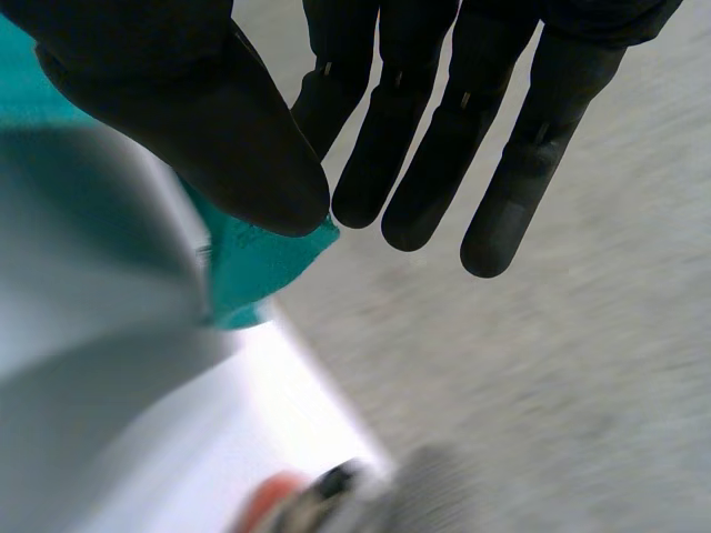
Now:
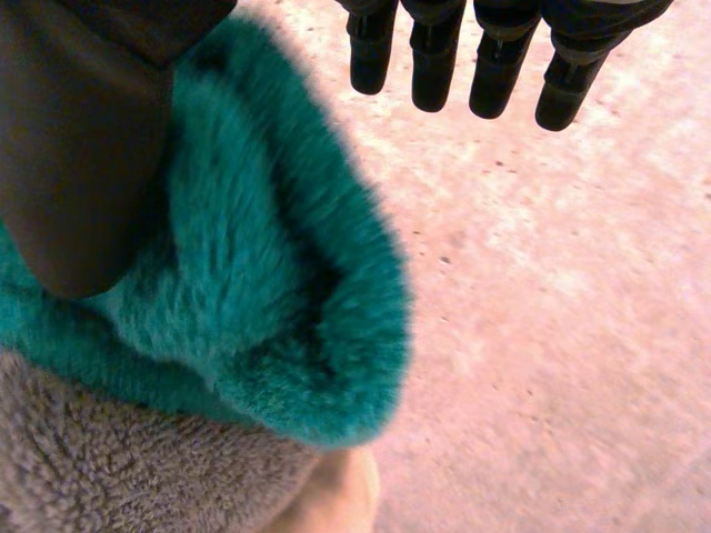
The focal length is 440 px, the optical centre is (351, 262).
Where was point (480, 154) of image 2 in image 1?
[662, 352]
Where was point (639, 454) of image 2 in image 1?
out of view
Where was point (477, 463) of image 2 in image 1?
out of view
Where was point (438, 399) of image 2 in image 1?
out of view
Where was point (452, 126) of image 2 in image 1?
[643, 315]
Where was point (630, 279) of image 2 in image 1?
out of view
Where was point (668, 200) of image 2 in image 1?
out of view
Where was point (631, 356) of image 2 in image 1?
out of view
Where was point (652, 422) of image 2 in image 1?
out of view
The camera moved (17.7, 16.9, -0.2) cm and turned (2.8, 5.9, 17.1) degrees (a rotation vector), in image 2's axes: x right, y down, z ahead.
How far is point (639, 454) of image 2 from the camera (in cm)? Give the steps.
In image 1: out of view, so can't triangulate
Estimated depth ≈ 62.4 cm
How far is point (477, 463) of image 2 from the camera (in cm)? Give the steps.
In image 1: out of view, so can't triangulate
Estimated depth ≈ 63.0 cm
